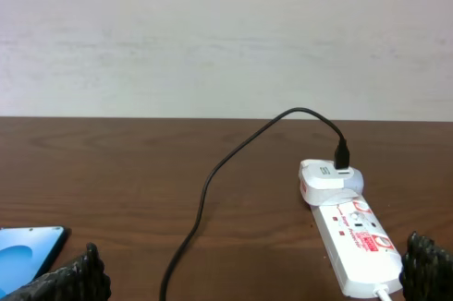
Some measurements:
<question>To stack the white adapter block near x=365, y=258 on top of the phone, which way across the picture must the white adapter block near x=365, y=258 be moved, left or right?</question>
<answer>Left.</answer>
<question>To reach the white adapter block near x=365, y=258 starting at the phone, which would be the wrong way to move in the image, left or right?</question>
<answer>Left.</answer>
